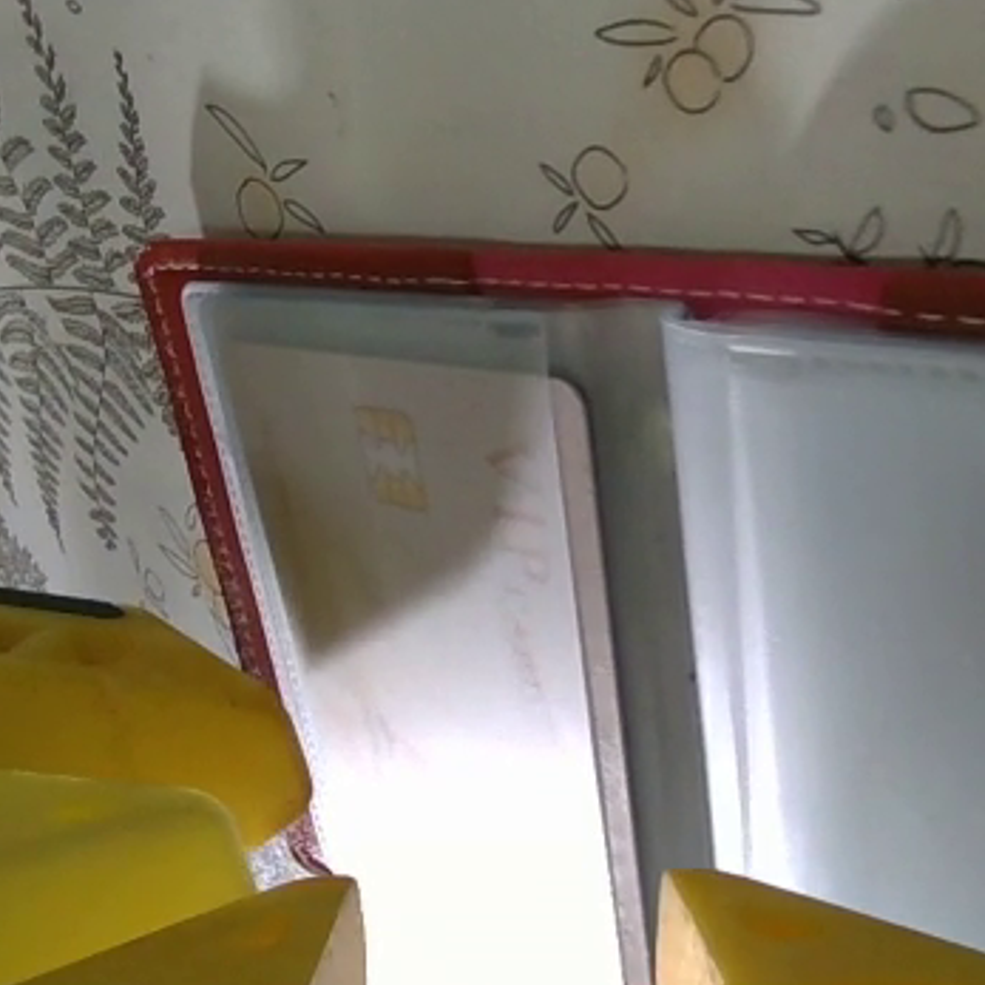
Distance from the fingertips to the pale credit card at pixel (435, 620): 0.04 m.
